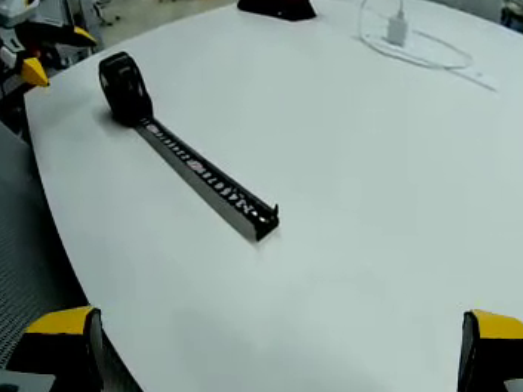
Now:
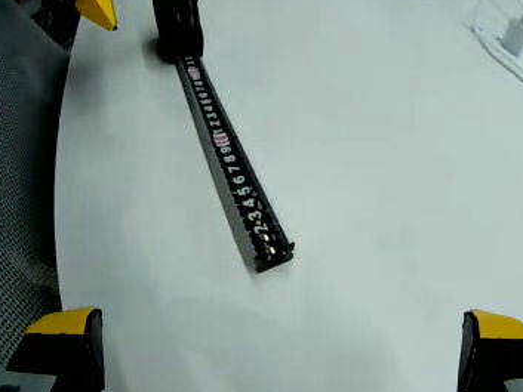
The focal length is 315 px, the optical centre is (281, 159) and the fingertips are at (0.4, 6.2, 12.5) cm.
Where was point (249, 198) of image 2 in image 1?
[232, 194]
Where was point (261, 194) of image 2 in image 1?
[240, 188]
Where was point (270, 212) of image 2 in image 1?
[251, 196]
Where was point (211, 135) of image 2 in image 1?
[186, 165]
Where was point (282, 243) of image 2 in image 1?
[267, 211]
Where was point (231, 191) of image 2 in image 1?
[219, 195]
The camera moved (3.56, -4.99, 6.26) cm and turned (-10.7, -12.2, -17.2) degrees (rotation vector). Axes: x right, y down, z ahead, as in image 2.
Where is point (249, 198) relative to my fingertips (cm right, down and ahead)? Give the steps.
Same point in image 1: (232, 194)
Lens distortion: small
Without the rotation = (232, 194) rotated by (10.7, 12.2, 17.2) degrees = (299, 130)
Shift in y = 130 - 198 = -68 px
Pixels from centre = 130 - 159 = -29 px
Depth = (focal length * move down - pixels from centre * move ahead) / shift = (315 * (-4.99) - (-29) * 6.26) / (-68) = (-1571.85 - (-181.54)) / (-68) = -1390.31 / (-68) = 20.4 cm
Right of the camera = (x - centre x) * depth / focal length = (249 - 281) * 20.4 / 315 = -2.1 cm
Down from the camera = (y - centre y) * depth / focal length = (198 - 159) * 20.4 / 315 = 2.5 cm
From the fingertips = (right, down, depth) - fingertips = (-2.1, 2.5, 20.4) - (0.4, 6.2, 12.5) = (-2.5, -3.7, 7.9) cm
Would the fingertips close on that exact spot? no
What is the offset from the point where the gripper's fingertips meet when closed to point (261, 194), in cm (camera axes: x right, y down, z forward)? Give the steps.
Same point in image 1: (240, 188)
Lens distortion: small
Without the rotation = (240, 188) rotated by (10.7, 12.2, 17.2) degrees = (309, 126)
Shift in y = 126 - 194 = -68 px
Pixels from centre = 126 - 159 = -33 px
Depth = (focal length * move down - pixels from centre * move ahead) / shift = (315 * (-4.99) - (-33) * 6.26) / (-68) = (-1571.85 - (-206.58)) / (-68) = -1365.27 / (-68) = 20.1 cm
Right of the camera = (x - centre x) * depth / focal length = (261 - 281) * 20.1 / 315 = -1.3 cm
Down from the camera = (y - centre y) * depth / focal length = (194 - 159) * 20.1 / 315 = 2.2 cm
From the fingertips = (right, down, depth) - fingertips = (-1.3, 2.2, 20.1) - (0.4, 6.2, 12.5) = (-1.7, -4.0, 7.6) cm
Would the fingertips close on that exact spot? no
